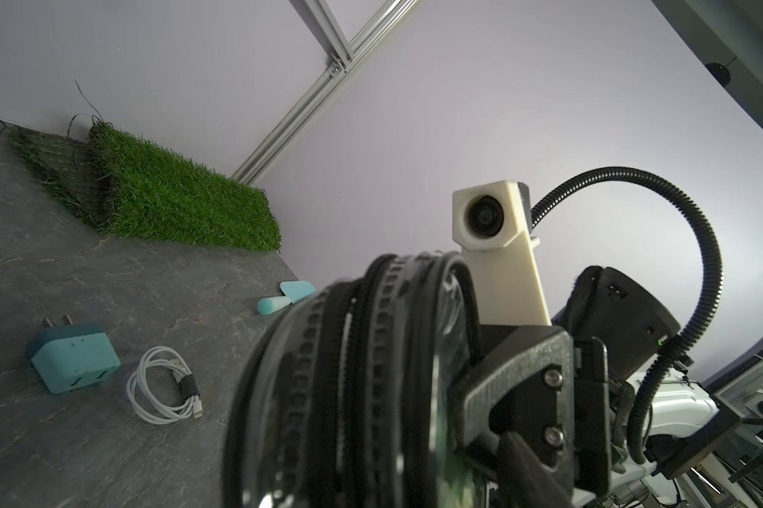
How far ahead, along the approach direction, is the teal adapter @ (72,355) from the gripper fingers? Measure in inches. Close to 5.3 in.
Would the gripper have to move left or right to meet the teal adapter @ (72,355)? Left for the teal adapter @ (72,355).
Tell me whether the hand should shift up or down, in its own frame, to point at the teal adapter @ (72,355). Shift down.
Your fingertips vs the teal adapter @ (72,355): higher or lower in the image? The fingertips are lower in the image.
